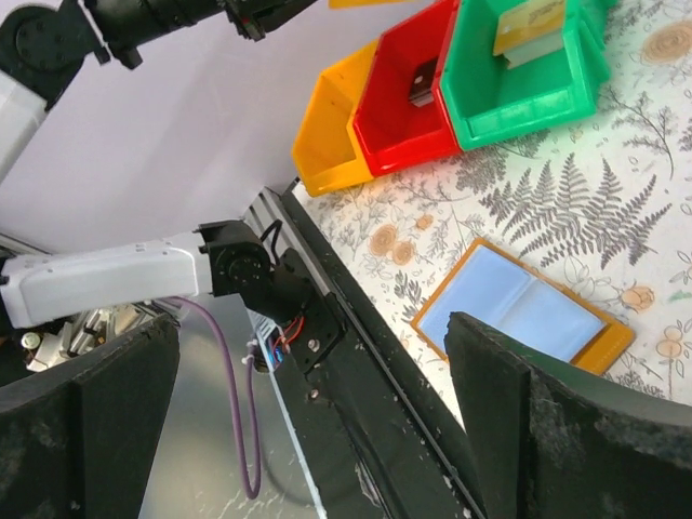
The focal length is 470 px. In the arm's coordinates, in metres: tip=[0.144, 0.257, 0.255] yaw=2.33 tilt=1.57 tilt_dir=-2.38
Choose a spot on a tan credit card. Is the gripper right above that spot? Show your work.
Tan credit card: at (531, 26)
Where the gripper would land: (616, 472)
Error right in the picture ≈ 0.089 m, after correcting for the viewing angle (in raw pixels, the point is left of the landing spot)
Error up in the picture ≈ 0.384 m
Picture right, in the arm's axes = (cos(yaw), sin(yaw)) = (cos(2.33), sin(2.33)) = (-0.688, 0.725)
Picture up, in the arm's axes = (-sin(yaw), cos(yaw)) = (-0.725, -0.688)
Move = error right × picture right + error up × picture up = 0.089 × (-0.688, 0.725) + 0.384 × (-0.725, -0.688) = (-0.340, -0.200) m
New position = tip + move = (0.144, 0.257) + (-0.340, -0.200) = (-0.196, 0.057) m
Length of the move = √((-0.340)² + (-0.200)²) = 0.394 m
Lined up (within 0.02 m)? 0.394 ≥ 0.02, so no
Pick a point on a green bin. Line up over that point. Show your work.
Green bin: at (528, 100)
Where the gripper would land: (616, 472)
Error right in the picture ≈ 0.058 m, after correcting for the viewing angle (in raw pixels, the point is left of the landing spot)
Error up in the picture ≈ 0.277 m
Picture right, in the arm's axes = (cos(yaw), sin(yaw)) = (cos(2.33), sin(2.33)) = (-0.688, 0.725)
Picture up, in the arm's axes = (-sin(yaw), cos(yaw)) = (-0.725, -0.688)
Move = error right × picture right + error up × picture up = 0.058 × (-0.688, 0.725) + 0.277 × (-0.725, -0.688) = (-0.241, -0.149) m
New position = tip + move = (0.144, 0.257) + (-0.241, -0.149) = (-0.097, 0.108) m
Length of the move = √((-0.241)² + (-0.149)²) = 0.283 m
Lined up before the move (within 0.02 m)? 0.283 ≥ 0.02, so no
